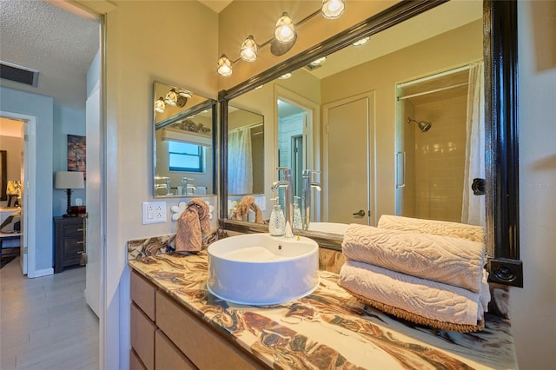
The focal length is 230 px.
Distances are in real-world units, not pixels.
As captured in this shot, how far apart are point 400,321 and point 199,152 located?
1.44 meters

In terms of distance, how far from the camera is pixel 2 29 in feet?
5.68

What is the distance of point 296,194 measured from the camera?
48.9 inches

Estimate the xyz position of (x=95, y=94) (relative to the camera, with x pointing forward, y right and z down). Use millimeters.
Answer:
(2057, -1656, -822)

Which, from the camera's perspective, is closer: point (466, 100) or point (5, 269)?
point (466, 100)

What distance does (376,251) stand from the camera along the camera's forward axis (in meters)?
0.68

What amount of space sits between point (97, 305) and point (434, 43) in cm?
299

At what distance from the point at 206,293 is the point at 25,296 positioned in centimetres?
309

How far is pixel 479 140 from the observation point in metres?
0.72

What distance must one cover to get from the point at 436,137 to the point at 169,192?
1381 millimetres

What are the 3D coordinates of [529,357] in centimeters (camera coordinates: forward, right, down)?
(61, 68, 47)

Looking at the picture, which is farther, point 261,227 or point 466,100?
point 261,227

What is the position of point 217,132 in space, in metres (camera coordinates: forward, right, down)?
(1.66, -0.44, -0.38)

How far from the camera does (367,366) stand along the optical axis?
48 cm

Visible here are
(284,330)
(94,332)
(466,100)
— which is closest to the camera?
(284,330)

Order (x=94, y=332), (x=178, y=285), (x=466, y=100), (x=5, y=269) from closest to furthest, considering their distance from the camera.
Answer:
(x=466, y=100) < (x=178, y=285) < (x=94, y=332) < (x=5, y=269)

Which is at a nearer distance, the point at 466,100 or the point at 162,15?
the point at 466,100

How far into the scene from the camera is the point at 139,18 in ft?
4.20

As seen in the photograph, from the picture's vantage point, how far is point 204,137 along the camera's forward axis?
1.62 metres

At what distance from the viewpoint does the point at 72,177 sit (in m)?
3.38

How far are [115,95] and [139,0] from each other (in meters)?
0.58

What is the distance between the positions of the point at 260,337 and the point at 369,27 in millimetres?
1166

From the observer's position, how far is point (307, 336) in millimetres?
581
